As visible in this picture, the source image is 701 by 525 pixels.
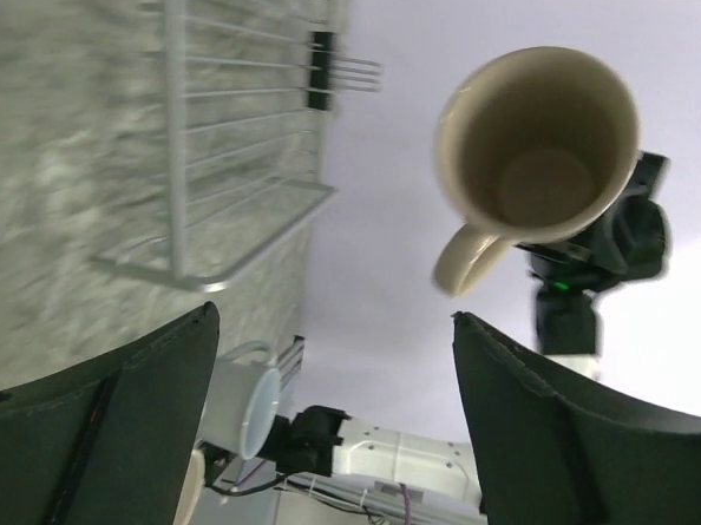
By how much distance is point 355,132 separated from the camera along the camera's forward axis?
33.98 inches

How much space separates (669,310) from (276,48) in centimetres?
77.9

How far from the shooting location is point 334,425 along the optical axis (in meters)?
0.632

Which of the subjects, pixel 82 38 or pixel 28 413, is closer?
pixel 28 413

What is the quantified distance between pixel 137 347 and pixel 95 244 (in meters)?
0.243

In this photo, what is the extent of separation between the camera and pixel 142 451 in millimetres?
97

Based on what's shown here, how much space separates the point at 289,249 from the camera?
73.2 centimetres

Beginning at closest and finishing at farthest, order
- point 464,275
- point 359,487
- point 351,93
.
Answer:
point 464,275
point 351,93
point 359,487

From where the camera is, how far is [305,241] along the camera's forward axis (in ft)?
2.646

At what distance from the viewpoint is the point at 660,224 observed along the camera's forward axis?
40.8 centimetres

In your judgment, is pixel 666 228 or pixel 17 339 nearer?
pixel 17 339

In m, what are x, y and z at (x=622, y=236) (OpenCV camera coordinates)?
(0.211, -0.020, 0.354)

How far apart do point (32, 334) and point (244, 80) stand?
0.312 meters

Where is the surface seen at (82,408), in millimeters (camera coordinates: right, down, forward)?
(-44, 24, 75)

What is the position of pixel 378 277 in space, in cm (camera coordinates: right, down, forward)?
(5.4, 3.0, 89.3)

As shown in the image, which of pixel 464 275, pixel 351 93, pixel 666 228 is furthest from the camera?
pixel 351 93

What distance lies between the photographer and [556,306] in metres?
0.445

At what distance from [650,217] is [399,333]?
55.2 cm

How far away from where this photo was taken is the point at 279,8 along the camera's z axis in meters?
0.512

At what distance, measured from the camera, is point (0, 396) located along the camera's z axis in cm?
7.7

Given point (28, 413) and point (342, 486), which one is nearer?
point (28, 413)

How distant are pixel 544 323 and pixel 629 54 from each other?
57.1 centimetres

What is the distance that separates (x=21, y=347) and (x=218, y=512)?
49.0 cm
